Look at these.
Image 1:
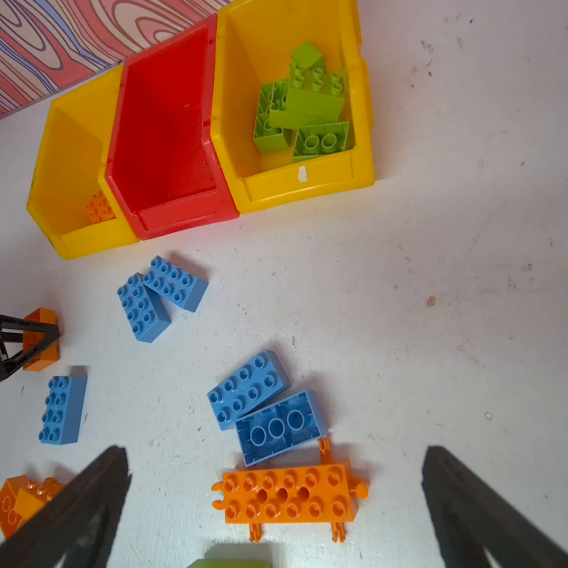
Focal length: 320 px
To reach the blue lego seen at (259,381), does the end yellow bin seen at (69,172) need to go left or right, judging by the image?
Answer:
Right
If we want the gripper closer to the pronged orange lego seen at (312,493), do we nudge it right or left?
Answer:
Right
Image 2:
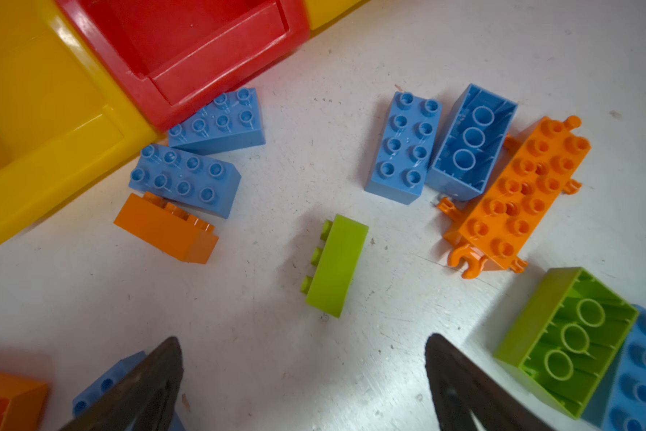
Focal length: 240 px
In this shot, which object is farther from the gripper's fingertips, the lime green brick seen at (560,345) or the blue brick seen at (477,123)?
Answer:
The blue brick
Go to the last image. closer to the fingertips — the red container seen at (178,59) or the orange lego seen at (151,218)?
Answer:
The orange lego
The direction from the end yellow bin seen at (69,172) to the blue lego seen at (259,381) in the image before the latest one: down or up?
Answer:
Down
